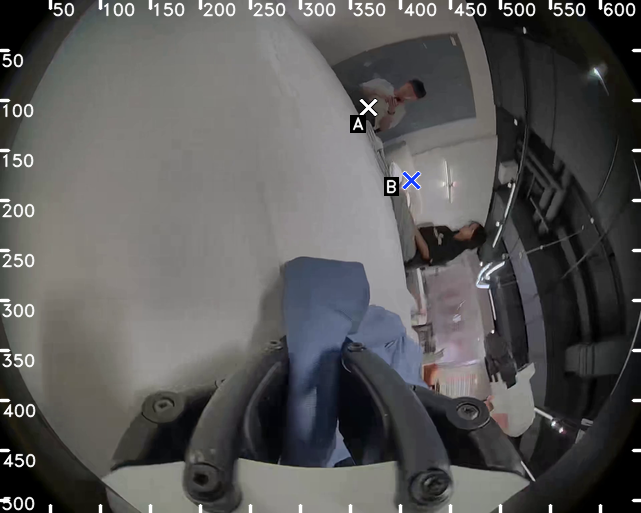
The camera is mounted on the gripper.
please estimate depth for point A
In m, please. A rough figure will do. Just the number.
1.2

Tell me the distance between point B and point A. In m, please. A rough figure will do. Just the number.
2.2

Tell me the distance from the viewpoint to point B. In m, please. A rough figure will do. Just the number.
3.0

